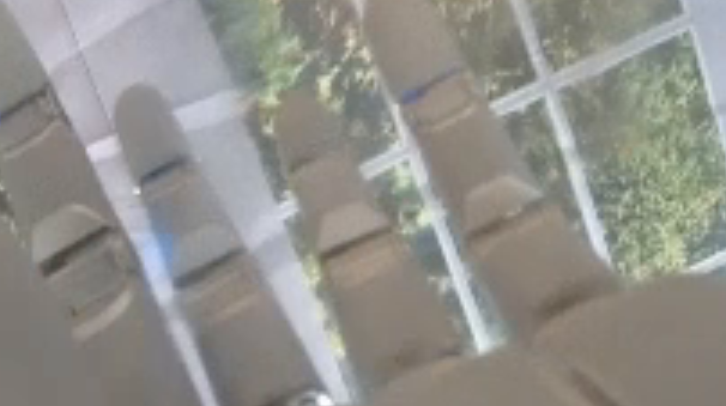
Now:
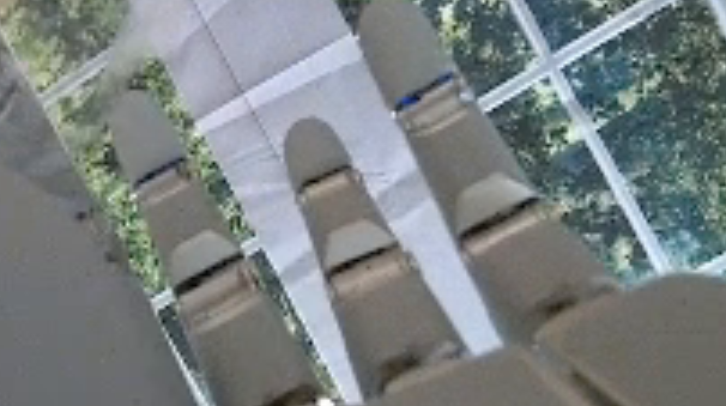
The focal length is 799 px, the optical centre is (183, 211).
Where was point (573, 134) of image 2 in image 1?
[423, 218]
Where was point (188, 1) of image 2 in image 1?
[65, 25]
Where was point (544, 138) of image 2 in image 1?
[399, 218]
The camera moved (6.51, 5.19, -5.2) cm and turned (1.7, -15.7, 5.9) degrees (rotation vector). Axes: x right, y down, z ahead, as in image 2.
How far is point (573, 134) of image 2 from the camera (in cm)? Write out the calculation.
Match in image 1: (423, 218)
Lens distortion: small
Without the rotation = (423, 218) rotated by (-1.7, 15.7, -5.9) degrees = (691, 204)
Shift in x = 691 - 573 = 118 px
Pixels from centre = 691 - 183 = 508 px
Depth = (focal length × move right - pixels from centre × move ahead) / shift = (799 × 6.51 - 508 × (-5.2)) / 118 = (5201.49 - (-2641.6)) / 118 = 7843.09 / 118 = 66.5 cm
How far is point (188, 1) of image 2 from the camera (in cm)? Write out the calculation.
Match in image 1: (65, 25)
Lens distortion: small, but non-square pixels can throw off triangulation
Depth by eye ≈ 69.6 cm
